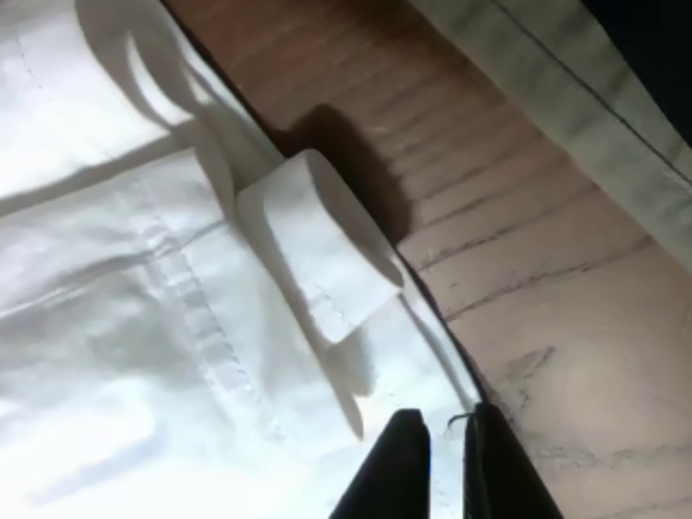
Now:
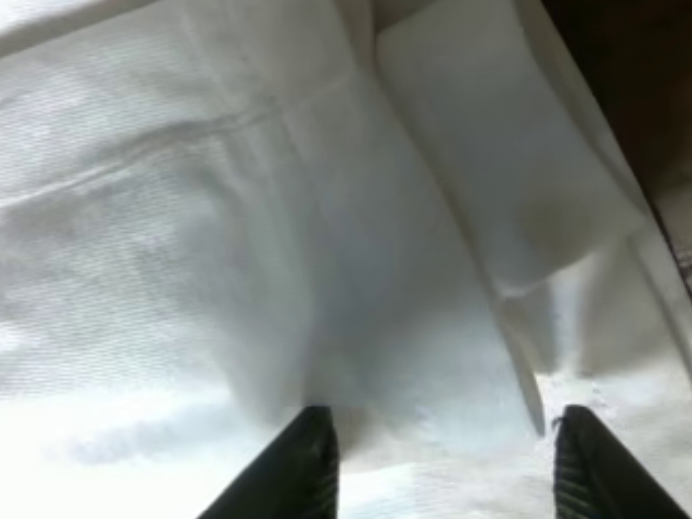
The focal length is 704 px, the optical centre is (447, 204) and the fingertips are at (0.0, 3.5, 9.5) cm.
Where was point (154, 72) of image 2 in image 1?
[98, 228]
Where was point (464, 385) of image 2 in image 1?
[307, 412]
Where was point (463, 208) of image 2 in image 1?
[295, 298]
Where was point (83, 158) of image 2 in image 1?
[49, 284]
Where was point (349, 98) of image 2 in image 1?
[222, 235]
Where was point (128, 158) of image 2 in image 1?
[82, 282]
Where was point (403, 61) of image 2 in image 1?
[252, 210]
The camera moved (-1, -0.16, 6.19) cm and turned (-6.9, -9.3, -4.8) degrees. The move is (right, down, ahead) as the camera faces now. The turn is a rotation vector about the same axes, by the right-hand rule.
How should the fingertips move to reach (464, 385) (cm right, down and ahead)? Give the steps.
In image 1: (307, 412)
Lens distortion: small
Corrected for the turn = (307, 412) rotated by (6.9, 9.3, 4.8) degrees = (413, 312)
Disparity in y = 312 - 385 = -73 px
Pixels from centre = 312 - 204 = 108 px
Depth = (focal length × move down - pixels from centre × move ahead) / disparity = (704 × (-0.16) - 108 × 6.19) / (-73) = (-112.64 - 668.52) / (-73) = -781.16 / (-73) = 10.7 cm
Right of the camera = (x - centre x) × depth / focal length = (464 - 447) × 10.7 / 704 = 0.3 cm
Down from the camera = (y - centre y) × depth / focal length = (385 - 204) × 10.7 / 704 = 2.8 cm
Offset = (right, down, depth) - fingertips = (0.3, 2.8, 10.7) - (0.0, 3.5, 9.5) = (0.3, -0.7, 1.2) cm
Would the fingertips close on that exact spot? maybe
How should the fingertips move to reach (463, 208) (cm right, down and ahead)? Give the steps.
In image 1: (295, 298)
Lens distortion: small
Corrected for the turn = (295, 298) rotated by (6.9, 9.3, 4.8) degrees = (409, 204)
Disparity in x = 409 - 463 = -54 px
Pixels from centre = 409 - 447 = -38 px
Depth = (focal length × move right - pixels from centre × move ahead) / disparity = (704 × (-1) - (-38) × 6.19) / (-54) = (-704 - (-235.22)) / (-54) = -468.78 / (-54) = 8.7 cm
Right of the camera = (x - centre x) × depth / focal length = (463 - 447) × 8.7 / 704 = 0.2 cm
Down from the camera = (y - centre y) × depth / focal length = (208 - 204) × 8.7 / 704 = 0.0 cm
Offset = (right, down, depth) - fingertips = (0.2, 0.0, 8.7) - (0.0, 3.5, 9.5) = (0.2, -3.5, -0.8) cm
Would the fingertips close on that exact spot? no
